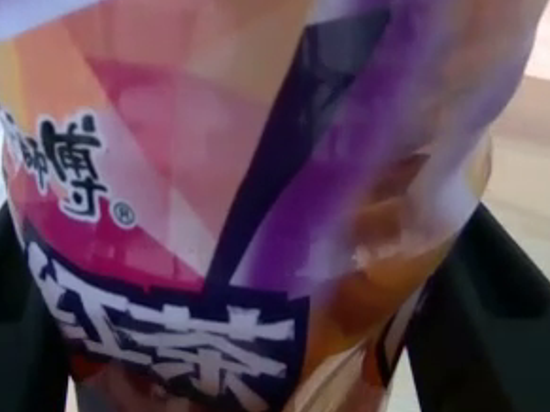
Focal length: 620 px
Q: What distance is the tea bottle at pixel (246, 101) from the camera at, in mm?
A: roughly 56 millimetres
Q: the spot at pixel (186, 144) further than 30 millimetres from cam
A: yes
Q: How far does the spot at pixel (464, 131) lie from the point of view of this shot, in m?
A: roughly 0.069 metres
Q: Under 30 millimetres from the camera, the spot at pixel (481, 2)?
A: no
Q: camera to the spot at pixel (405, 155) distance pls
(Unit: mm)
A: roughly 66 millimetres
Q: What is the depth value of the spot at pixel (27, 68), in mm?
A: roughly 58 millimetres
